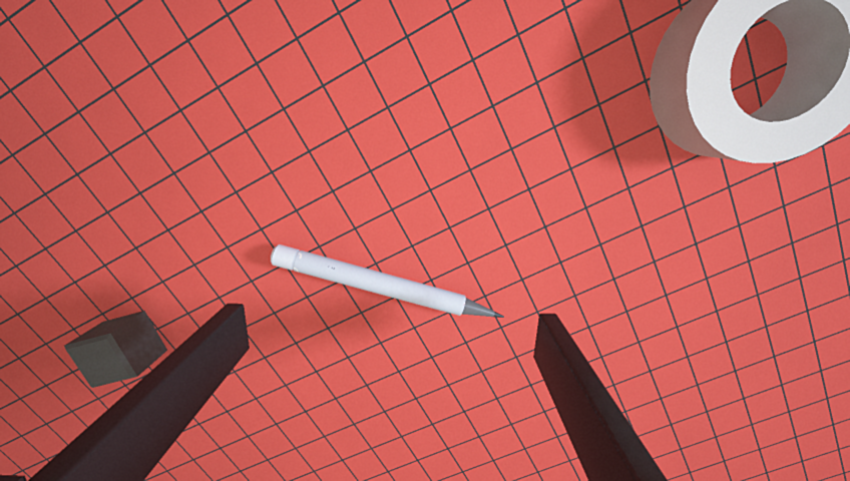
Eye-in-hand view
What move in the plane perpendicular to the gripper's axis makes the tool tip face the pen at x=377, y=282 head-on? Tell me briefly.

Shift 0.007 meters to the left and 0.006 meters up.

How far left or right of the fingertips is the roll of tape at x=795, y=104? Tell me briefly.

Close to 0.125 meters to the right.

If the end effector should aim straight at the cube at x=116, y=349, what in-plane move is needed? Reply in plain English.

0.103 meters to the left and 0.016 meters down to line up with the cube at x=116, y=349.

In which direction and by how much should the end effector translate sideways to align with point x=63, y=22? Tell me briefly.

0.107 meters to the left.

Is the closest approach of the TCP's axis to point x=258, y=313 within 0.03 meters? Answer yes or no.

no

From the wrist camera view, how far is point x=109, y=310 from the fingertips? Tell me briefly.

0.125 meters away.

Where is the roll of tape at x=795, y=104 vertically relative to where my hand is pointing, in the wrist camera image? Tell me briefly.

You need 0.069 meters up.

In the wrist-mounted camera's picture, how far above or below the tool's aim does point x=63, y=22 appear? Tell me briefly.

It's 0.095 meters up.

